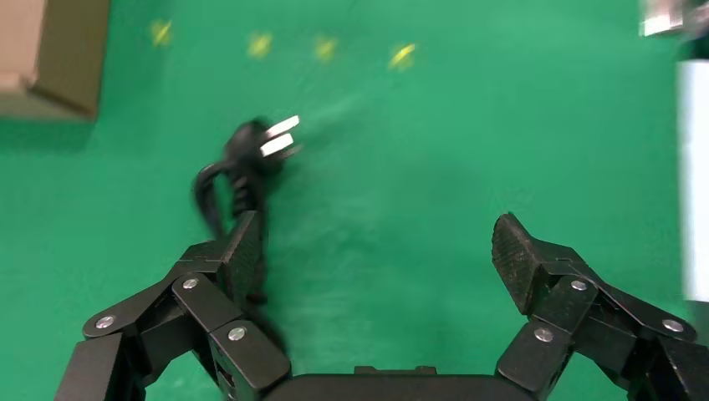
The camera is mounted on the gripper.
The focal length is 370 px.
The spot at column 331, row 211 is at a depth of 0.21 m.
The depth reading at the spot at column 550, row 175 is 0.21 m.
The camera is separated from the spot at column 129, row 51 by 0.23 m.
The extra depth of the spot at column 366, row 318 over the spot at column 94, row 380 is 0.13 m.
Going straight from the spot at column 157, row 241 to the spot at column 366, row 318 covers 0.13 m.
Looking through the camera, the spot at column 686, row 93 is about 0.20 m away.
